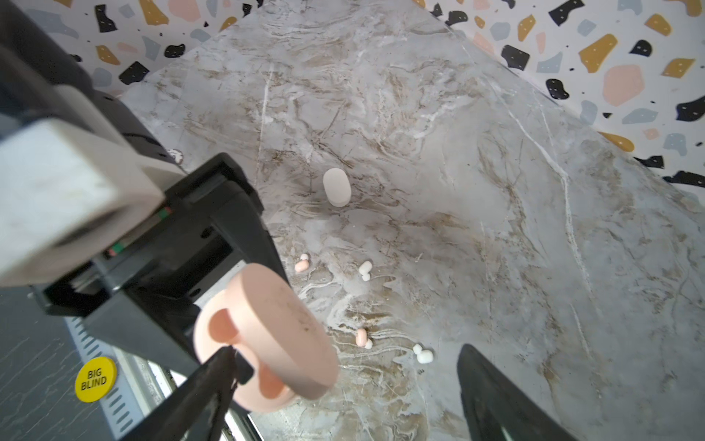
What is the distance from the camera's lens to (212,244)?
0.467 feet

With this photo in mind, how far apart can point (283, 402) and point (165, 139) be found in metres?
0.52

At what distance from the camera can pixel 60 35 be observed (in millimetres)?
442

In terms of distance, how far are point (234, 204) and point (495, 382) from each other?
0.13 m

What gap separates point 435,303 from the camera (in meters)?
0.36

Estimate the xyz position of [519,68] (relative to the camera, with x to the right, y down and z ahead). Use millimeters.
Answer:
(357, -290, 508)

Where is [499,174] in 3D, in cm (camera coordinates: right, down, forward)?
(26.3, -7.1, 42.4)

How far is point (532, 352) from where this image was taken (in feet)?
1.11

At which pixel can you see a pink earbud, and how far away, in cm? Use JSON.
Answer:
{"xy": [360, 338], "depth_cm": 33.4}

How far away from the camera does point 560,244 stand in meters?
0.38

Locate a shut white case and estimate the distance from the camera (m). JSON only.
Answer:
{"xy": [336, 186], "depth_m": 0.395}

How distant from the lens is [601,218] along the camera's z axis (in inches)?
15.57

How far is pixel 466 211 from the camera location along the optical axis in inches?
15.86

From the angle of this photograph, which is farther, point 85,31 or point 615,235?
point 85,31

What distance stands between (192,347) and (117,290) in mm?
39

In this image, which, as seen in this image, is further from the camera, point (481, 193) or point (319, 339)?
point (481, 193)

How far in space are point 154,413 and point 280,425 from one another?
0.33 meters

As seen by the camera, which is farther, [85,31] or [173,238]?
[85,31]

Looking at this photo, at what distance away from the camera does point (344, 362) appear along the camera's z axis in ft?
1.11

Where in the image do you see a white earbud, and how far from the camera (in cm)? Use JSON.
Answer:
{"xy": [422, 354], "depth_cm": 32.9}
